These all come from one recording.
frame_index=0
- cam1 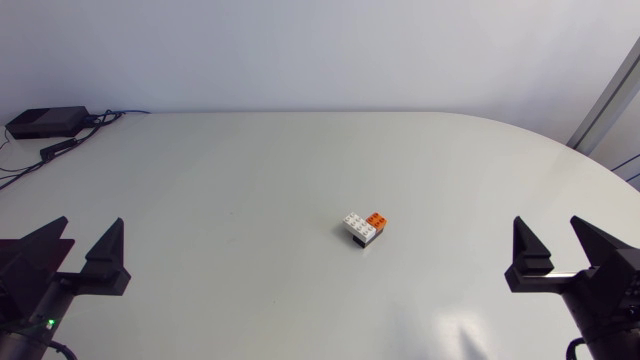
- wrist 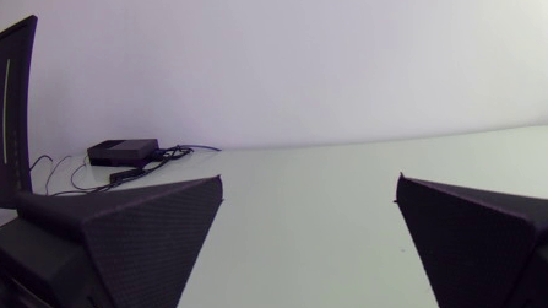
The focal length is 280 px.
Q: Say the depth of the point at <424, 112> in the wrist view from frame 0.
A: 723 mm.
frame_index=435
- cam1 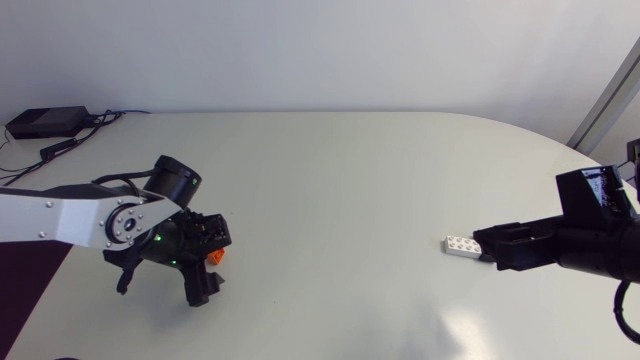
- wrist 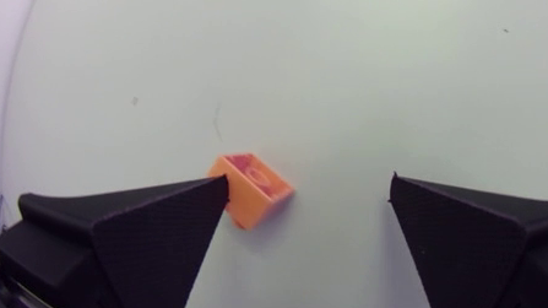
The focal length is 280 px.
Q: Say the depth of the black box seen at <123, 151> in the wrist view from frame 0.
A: 750 mm.
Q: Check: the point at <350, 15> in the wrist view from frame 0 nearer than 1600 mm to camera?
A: Yes.
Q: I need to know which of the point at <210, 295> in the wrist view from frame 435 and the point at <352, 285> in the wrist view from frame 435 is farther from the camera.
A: The point at <210, 295> in the wrist view from frame 435.
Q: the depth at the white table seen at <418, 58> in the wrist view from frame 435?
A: 117 mm.
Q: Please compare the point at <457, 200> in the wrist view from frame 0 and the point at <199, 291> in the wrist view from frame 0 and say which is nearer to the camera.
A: The point at <457, 200> in the wrist view from frame 0.
